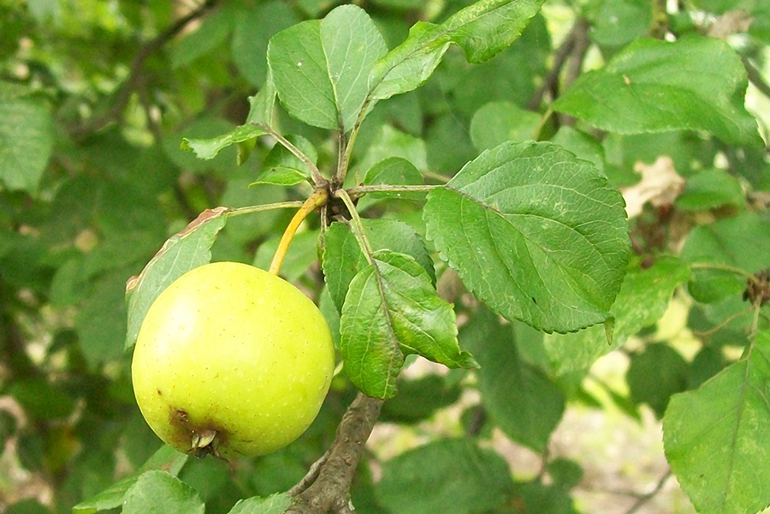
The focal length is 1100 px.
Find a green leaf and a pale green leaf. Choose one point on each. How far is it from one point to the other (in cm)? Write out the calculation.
Green leaf: at (667, 92), depth ≈ 34.4 cm
Pale green leaf: at (534, 235), depth ≈ 29.7 cm
Offset in the image plane ≈ 6.6 cm
Depth offset = 34.4 - 29.7 = 4.7 cm
Distance = √(offset in the image plane² + depth offset²) = √(6.6² + 4.7²) = 8.1 cm
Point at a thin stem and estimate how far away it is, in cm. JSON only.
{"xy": [391, 188], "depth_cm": 31.0}
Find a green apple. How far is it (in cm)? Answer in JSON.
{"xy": [231, 361], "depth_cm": 27.2}
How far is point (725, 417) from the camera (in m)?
0.33
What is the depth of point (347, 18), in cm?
34.1
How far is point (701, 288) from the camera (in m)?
0.38
